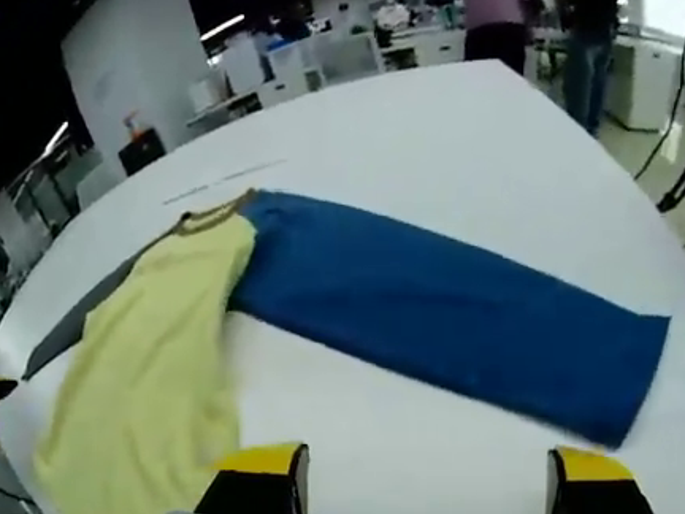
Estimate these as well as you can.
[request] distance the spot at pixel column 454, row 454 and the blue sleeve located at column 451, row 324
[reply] 8 cm
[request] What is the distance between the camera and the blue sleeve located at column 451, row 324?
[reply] 18 cm
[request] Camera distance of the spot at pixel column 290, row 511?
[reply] 7 cm
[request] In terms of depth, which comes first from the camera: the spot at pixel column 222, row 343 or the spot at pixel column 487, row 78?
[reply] the spot at pixel column 222, row 343
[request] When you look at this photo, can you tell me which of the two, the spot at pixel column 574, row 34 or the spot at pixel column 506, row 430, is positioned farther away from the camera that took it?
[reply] the spot at pixel column 574, row 34
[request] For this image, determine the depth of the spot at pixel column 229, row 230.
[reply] 37 cm
